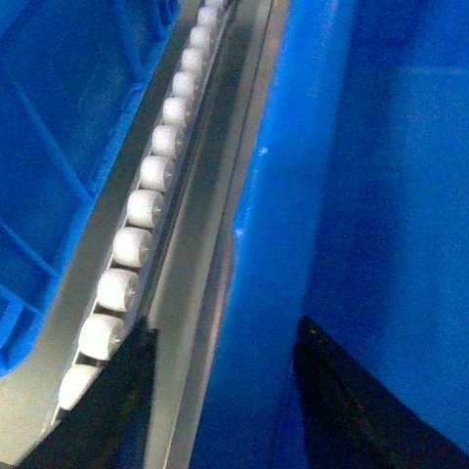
**Distance of the crate at (x=0, y=116) from the gripper fingertips, in millimeters?**
186

